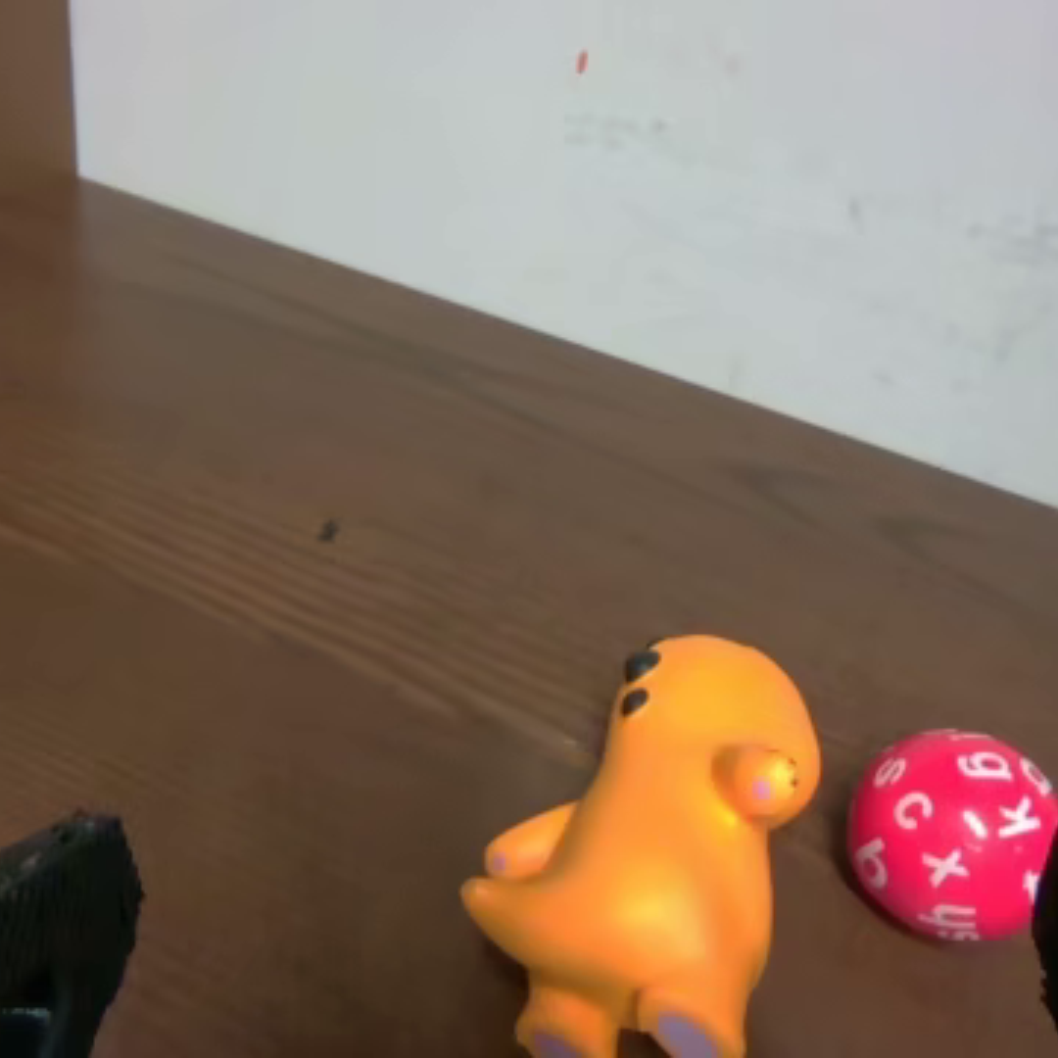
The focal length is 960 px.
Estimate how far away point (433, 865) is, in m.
0.286
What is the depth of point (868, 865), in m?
0.298
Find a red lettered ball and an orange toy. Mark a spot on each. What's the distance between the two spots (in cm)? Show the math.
Red lettered ball: pixel (953, 803), depth ≈ 28.3 cm
Orange toy: pixel (627, 894), depth ≈ 22.1 cm
Offset across the image ≈ 10.1 cm
Depth offset = 28.3 − 22.1 = 6.2 cm
Total distance = √(offset across the image² + depth offset²) = √(10.1² + 6.2²) = 11.9 cm
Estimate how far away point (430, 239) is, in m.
0.628
